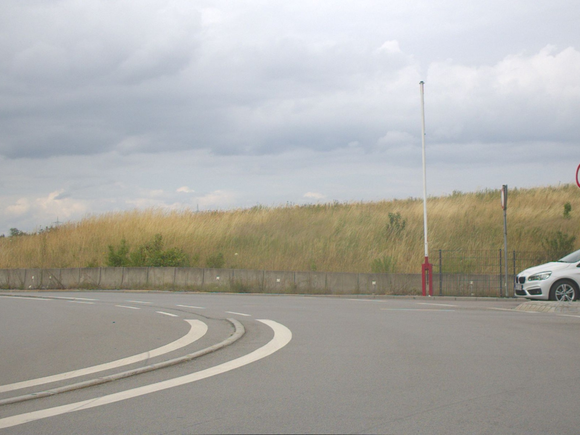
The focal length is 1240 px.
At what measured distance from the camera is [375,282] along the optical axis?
127 feet

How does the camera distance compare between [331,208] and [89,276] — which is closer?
[89,276]

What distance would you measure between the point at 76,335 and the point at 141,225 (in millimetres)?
31246

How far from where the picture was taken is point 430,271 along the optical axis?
137ft

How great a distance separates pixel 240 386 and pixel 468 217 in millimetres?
38203

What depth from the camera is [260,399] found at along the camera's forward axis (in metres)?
11.1

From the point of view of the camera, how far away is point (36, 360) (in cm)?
1420

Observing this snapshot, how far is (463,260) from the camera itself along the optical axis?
43112 millimetres

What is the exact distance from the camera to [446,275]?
1550 inches

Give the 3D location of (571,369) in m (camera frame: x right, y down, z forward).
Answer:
(3.19, 1.72, 14.09)

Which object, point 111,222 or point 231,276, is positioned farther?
point 111,222

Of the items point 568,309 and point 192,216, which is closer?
point 568,309

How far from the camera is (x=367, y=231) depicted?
45428 mm

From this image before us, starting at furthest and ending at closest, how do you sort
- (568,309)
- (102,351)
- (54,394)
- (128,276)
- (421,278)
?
(128,276) > (421,278) > (568,309) > (102,351) > (54,394)

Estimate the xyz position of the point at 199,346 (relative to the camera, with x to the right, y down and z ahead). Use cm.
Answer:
(-119, 169, 1634)

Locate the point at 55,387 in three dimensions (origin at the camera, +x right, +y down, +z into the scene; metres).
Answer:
(-2.23, 1.61, 11.80)

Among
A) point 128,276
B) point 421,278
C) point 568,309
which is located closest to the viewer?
point 568,309

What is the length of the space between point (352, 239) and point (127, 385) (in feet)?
110

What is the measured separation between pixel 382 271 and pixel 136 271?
822cm

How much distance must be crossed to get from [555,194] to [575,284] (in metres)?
28.0

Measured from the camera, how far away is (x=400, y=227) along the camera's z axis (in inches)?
1791

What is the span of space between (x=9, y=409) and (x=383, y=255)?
3383 centimetres

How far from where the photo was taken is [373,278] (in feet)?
127
